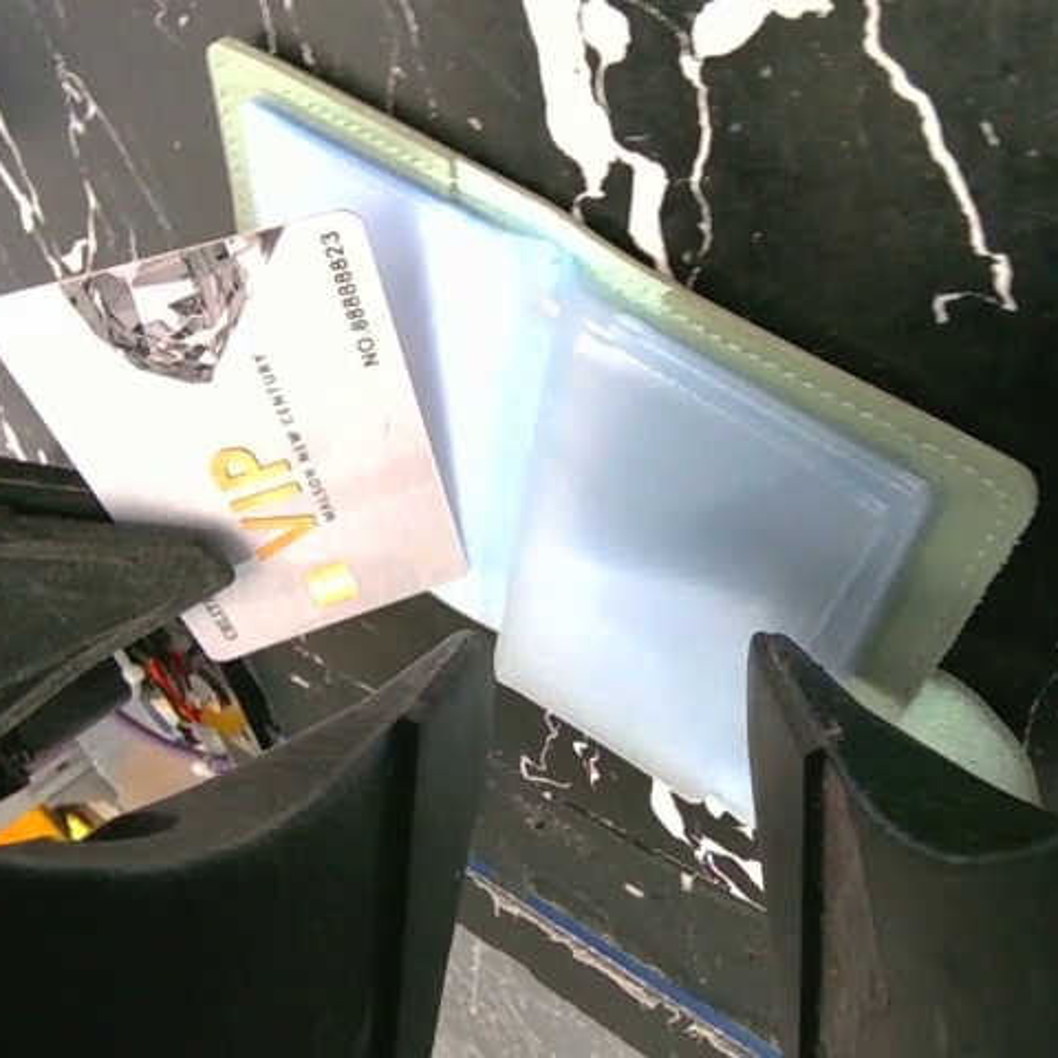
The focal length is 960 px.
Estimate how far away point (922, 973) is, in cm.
5.7
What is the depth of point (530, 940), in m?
0.33
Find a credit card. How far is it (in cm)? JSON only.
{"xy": [203, 362], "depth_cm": 14.6}
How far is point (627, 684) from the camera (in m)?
0.19
